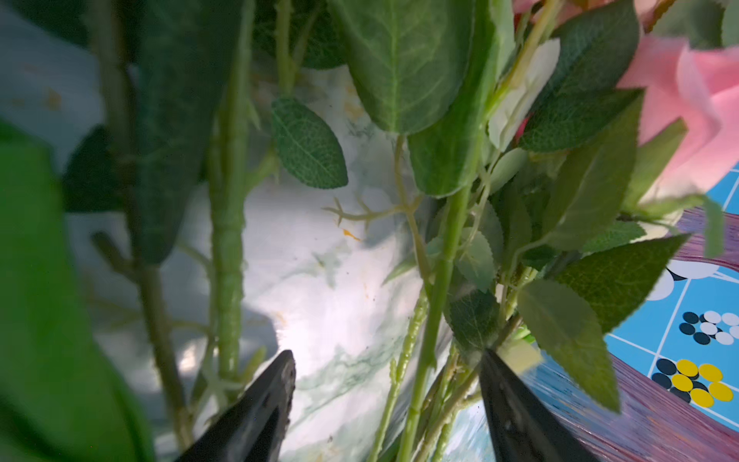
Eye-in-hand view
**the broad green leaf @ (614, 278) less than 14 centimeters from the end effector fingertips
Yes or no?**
yes

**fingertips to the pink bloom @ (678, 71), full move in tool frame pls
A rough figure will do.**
right by 10 centimeters; up by 9 centimeters; forward by 4 centimeters

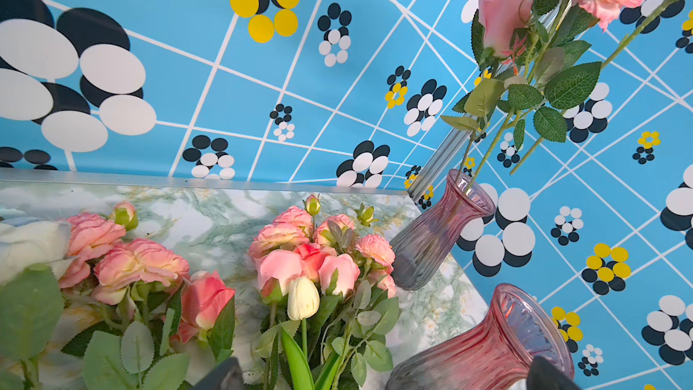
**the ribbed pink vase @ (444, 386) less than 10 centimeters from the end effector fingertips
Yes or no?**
no

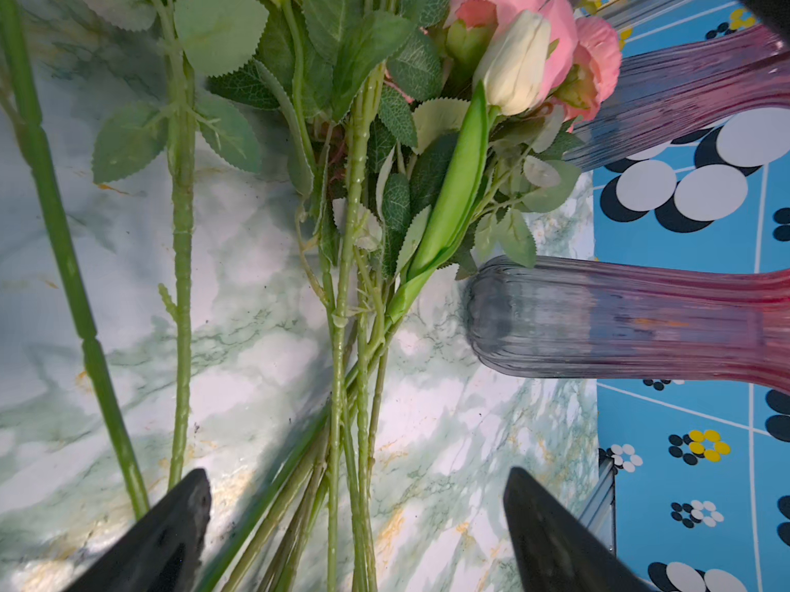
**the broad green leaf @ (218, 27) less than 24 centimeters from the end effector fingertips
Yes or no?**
yes

